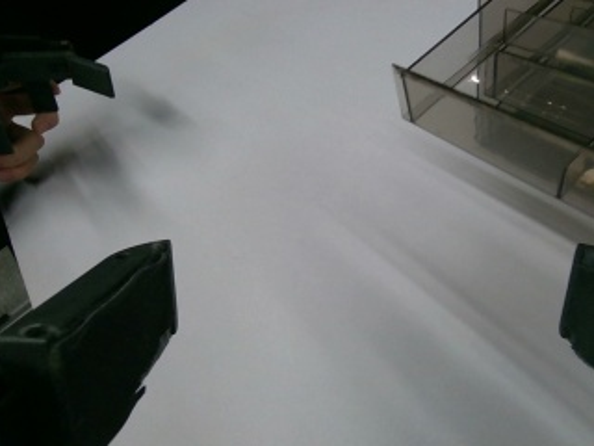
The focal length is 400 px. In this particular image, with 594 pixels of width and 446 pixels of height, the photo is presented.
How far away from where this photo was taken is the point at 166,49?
0.502 metres

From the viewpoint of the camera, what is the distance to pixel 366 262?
0.233m

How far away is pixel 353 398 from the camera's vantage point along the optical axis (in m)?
0.193

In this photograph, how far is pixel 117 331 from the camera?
0.230ft

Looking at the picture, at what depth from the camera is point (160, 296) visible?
84 mm

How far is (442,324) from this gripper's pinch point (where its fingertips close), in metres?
0.111

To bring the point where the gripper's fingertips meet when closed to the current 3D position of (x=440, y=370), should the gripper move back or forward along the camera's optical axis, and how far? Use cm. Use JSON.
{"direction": "forward", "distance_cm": 7.3}

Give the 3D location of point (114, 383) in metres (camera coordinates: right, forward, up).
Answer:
(-0.030, 0.069, -0.027)

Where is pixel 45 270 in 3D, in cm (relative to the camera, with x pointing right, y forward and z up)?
(-20.0, 33.6, -3.8)

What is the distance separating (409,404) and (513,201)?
0.124 m

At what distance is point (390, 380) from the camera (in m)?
0.191

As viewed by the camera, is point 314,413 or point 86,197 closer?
point 314,413

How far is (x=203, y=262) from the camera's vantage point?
279 millimetres

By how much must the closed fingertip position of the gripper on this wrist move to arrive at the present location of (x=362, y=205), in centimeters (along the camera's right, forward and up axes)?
(2.6, 14.6, 1.8)

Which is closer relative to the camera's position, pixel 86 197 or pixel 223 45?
pixel 86 197

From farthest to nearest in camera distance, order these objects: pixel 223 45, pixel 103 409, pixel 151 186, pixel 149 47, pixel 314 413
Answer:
pixel 149 47 → pixel 223 45 → pixel 151 186 → pixel 314 413 → pixel 103 409

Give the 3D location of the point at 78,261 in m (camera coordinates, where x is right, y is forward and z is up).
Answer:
(-0.170, 0.327, -0.030)

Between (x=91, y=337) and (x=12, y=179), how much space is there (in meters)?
0.404

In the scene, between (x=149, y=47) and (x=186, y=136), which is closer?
(x=186, y=136)

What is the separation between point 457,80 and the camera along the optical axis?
0.187 m

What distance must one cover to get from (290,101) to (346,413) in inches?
9.99

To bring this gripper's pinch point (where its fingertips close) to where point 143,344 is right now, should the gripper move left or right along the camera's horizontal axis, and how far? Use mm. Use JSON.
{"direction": "left", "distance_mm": 46}

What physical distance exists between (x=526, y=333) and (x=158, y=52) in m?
0.497

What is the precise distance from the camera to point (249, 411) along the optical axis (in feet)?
0.685

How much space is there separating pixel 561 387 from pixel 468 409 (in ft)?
0.131

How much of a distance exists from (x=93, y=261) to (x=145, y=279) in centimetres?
27.3

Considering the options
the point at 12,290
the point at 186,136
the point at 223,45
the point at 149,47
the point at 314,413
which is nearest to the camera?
the point at 314,413
